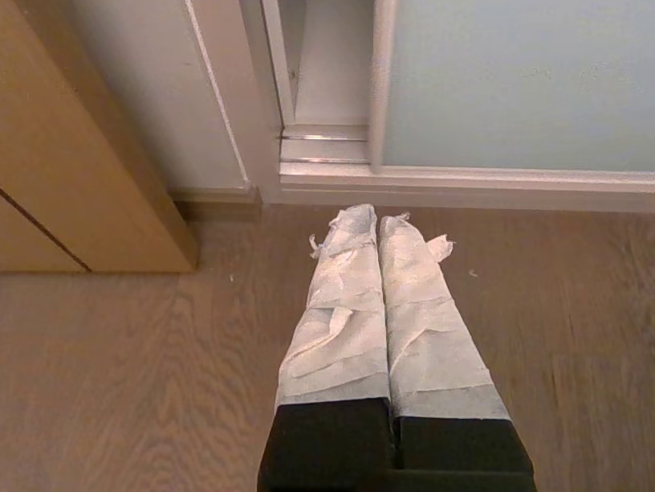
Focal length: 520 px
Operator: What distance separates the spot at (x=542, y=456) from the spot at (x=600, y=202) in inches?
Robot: That's roughly 14.9 in.
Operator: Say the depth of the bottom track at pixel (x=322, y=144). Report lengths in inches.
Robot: It's about 30.6 in away.
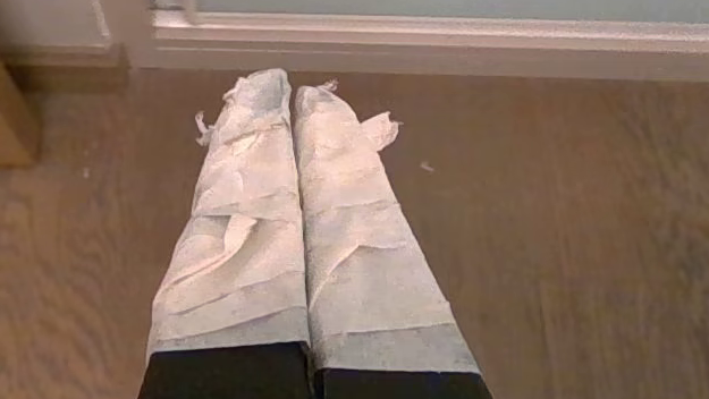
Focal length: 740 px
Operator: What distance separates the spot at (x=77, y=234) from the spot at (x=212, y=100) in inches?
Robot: That's roughly 7.8 in.
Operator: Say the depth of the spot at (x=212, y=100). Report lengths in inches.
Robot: It's about 30.4 in away.
